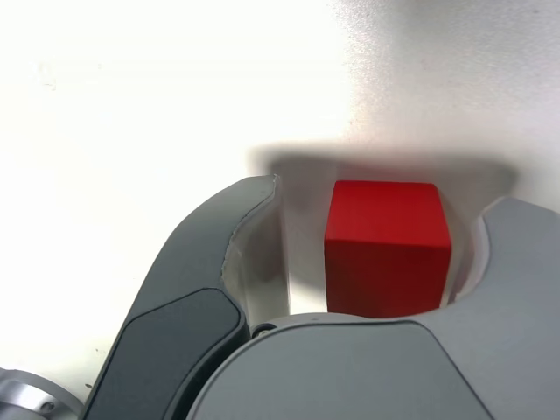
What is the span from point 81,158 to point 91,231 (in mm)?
51

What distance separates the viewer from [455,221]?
0.463ft

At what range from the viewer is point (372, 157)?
133 mm

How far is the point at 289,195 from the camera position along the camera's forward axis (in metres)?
0.154

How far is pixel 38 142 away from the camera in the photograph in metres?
0.172

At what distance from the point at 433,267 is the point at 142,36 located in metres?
0.132

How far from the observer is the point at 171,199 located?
0.172 meters

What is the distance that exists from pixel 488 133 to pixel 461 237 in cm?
4.7

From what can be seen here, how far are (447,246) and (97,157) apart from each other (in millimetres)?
159

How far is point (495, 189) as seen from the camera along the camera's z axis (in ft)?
0.423

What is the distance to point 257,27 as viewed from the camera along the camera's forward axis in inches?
4.58

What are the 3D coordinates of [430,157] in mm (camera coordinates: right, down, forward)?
(58, -20, 128)

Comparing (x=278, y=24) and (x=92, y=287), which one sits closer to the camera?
(x=278, y=24)

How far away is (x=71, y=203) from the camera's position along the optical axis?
19.3cm

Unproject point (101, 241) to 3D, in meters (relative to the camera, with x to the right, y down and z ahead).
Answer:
(-0.106, 0.019, 0.206)

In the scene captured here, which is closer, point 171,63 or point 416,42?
point 416,42

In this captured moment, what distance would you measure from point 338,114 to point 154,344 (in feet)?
0.323

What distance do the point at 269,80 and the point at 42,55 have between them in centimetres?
10.0

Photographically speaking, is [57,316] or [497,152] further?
[57,316]

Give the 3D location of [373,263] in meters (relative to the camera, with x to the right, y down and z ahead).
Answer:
(0.031, 0.017, 0.111)

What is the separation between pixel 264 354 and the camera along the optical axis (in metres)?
0.058

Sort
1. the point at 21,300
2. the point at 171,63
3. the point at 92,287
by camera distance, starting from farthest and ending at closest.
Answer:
the point at 21,300
the point at 92,287
the point at 171,63

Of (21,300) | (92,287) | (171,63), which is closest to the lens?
(171,63)
